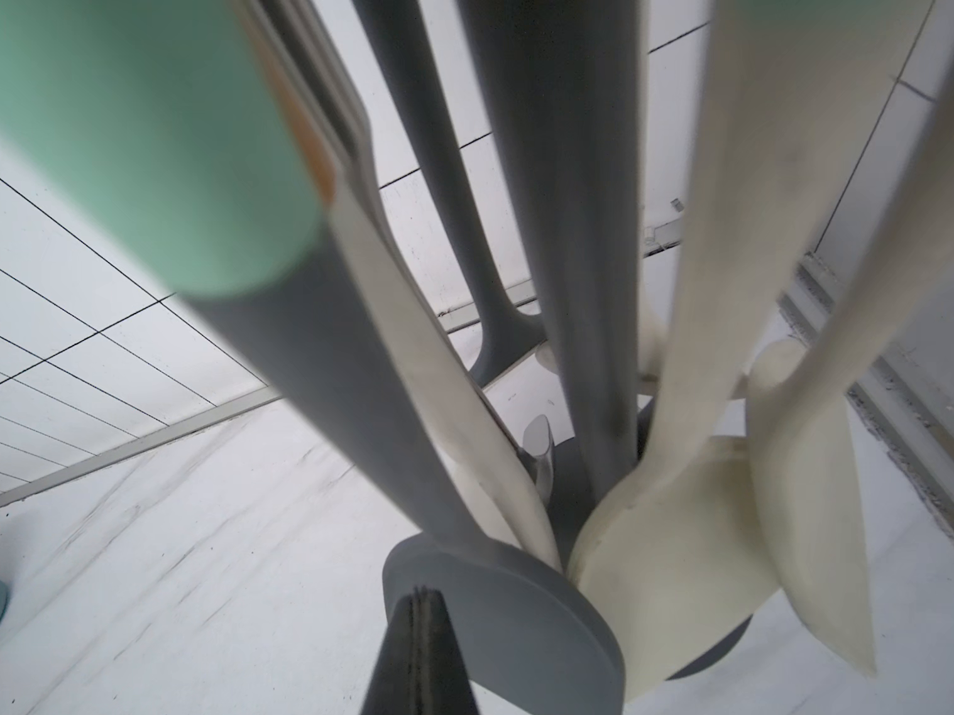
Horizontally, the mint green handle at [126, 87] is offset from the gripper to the left.
